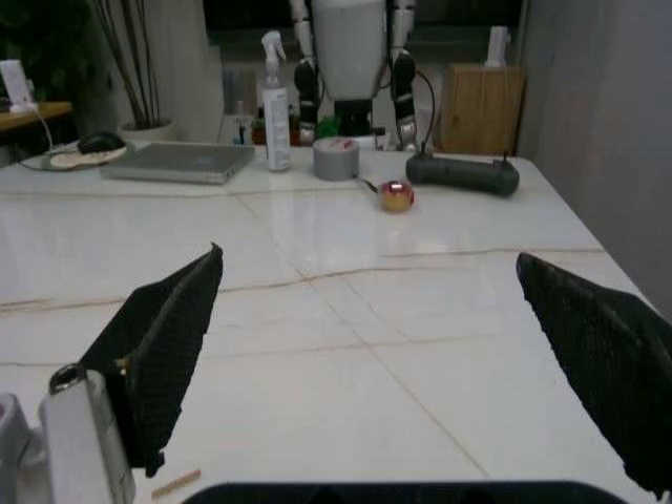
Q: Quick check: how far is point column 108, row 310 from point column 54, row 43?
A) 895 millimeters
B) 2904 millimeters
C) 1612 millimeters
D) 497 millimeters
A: B
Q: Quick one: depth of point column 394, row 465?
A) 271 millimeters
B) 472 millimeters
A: A
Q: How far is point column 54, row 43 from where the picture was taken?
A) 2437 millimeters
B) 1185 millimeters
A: A
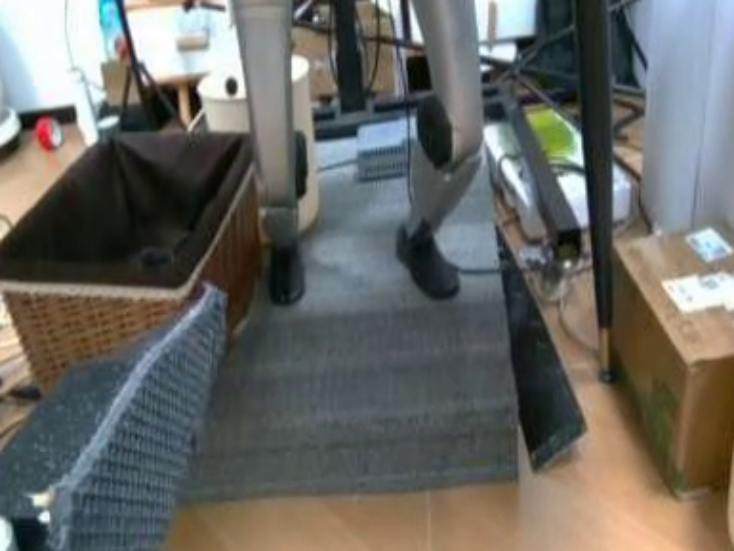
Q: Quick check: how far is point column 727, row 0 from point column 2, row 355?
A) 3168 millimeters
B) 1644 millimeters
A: B
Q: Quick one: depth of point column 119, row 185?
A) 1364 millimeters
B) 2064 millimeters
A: A
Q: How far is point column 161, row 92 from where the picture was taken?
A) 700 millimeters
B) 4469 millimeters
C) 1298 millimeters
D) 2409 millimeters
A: D
